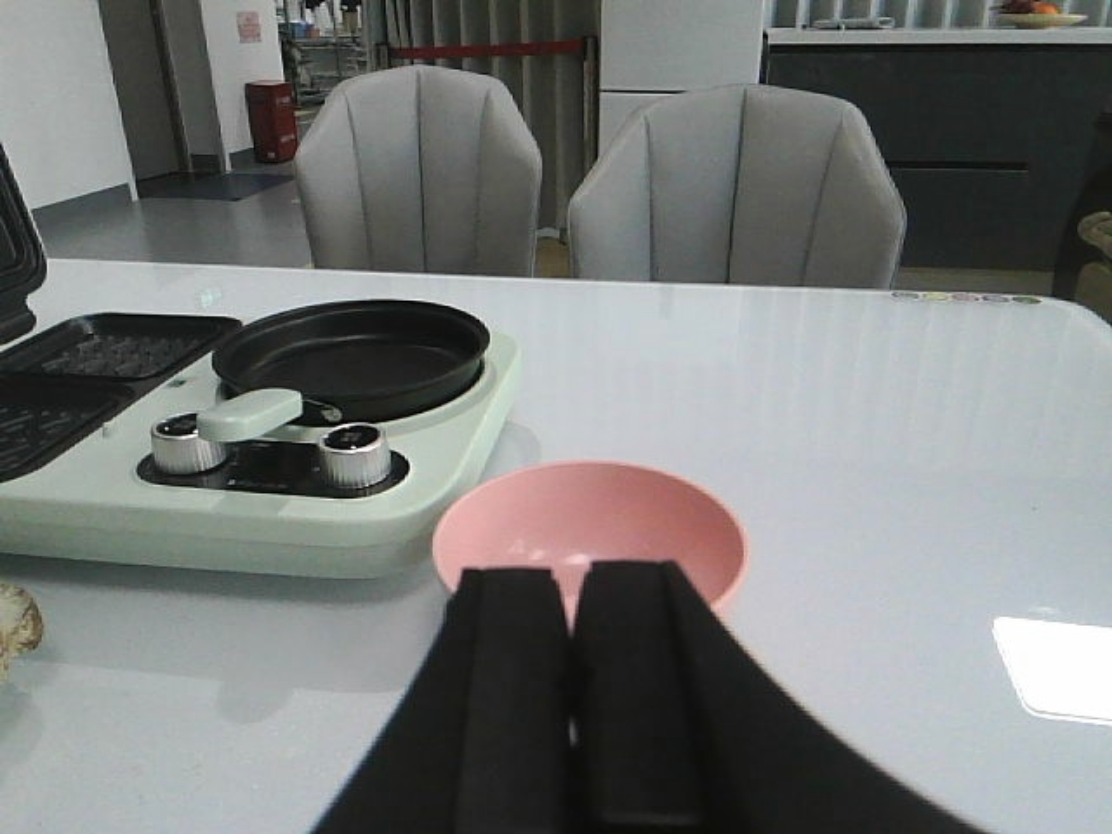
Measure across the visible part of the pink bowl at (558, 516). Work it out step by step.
Actual size ≈ 13.2 cm
Edges: (433, 538), (746, 538)
Size in pixels = 746 - 433 = 313 px
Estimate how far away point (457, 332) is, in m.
0.568
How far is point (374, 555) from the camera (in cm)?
38.7
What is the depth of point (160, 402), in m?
0.494
